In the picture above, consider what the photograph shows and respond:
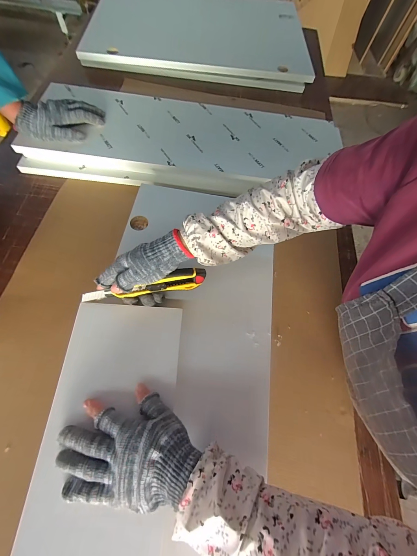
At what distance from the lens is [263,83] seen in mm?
735

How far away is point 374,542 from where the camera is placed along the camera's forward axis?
0.622ft

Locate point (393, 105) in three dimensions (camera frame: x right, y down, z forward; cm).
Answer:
(152.6, -142.2, 197.1)

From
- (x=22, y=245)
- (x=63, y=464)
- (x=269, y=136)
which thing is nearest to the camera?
(x=63, y=464)

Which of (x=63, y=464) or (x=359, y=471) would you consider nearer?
(x=63, y=464)

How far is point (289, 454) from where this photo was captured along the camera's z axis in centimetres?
37.4

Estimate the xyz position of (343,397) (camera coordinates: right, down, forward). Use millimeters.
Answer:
(230, 204, 407)

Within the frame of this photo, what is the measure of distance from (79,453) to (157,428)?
97 mm

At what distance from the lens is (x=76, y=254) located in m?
0.503

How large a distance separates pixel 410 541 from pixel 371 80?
283.0cm

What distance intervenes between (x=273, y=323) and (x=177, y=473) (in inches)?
11.09

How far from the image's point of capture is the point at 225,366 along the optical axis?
368mm

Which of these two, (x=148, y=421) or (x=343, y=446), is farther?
(x=343, y=446)

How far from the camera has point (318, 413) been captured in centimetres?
39.6

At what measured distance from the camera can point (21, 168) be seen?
0.539 m

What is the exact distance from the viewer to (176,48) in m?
1.020

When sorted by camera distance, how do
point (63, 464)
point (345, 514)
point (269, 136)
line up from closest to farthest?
point (345, 514), point (63, 464), point (269, 136)

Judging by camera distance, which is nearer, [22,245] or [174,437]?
[174,437]

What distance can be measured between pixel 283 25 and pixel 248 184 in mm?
778

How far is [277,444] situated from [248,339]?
0.552 feet

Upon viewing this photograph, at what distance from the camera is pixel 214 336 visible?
0.380 meters

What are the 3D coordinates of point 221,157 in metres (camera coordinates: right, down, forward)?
(0.029, -0.277, 0.546)

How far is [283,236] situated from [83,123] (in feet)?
1.671
